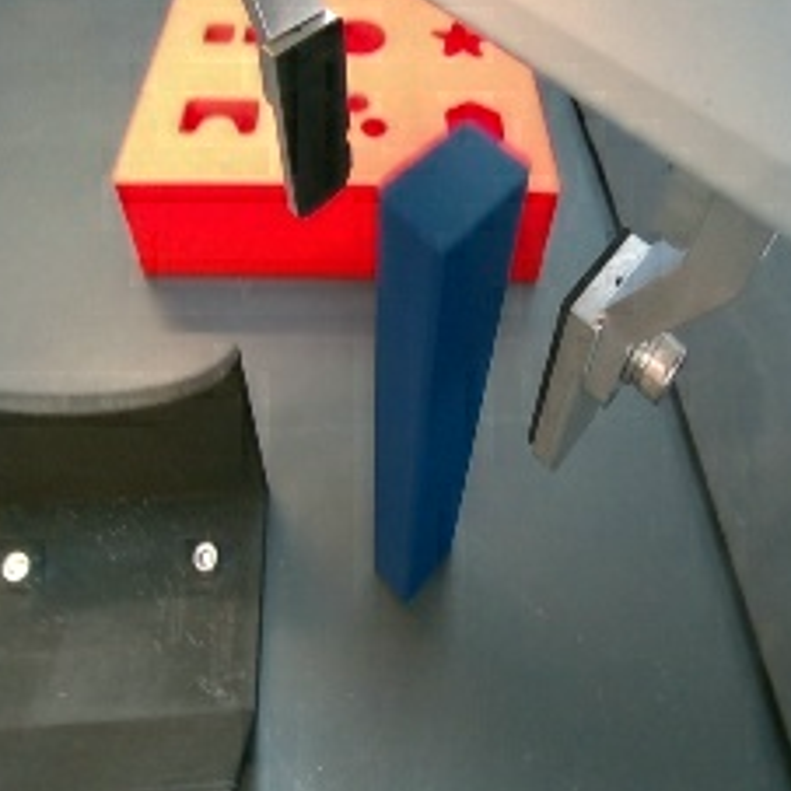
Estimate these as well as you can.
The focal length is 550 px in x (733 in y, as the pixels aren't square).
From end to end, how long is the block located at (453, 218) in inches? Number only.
5.7
